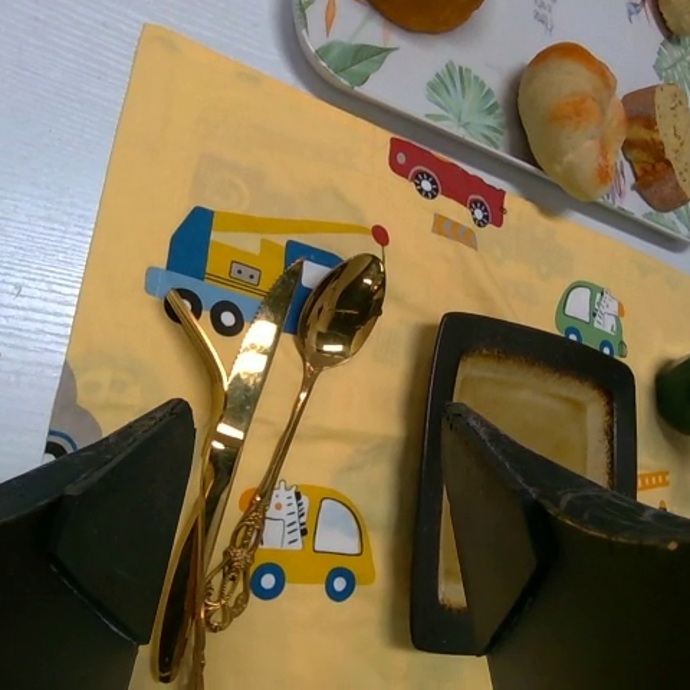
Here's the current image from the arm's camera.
For the fingertips to be even with the leaf-print tray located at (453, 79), the arm must advance 30.5 centimetres.
In the left-right direction, the leaf-print tray is displaced from the claw by 8.4 centimetres to the right.
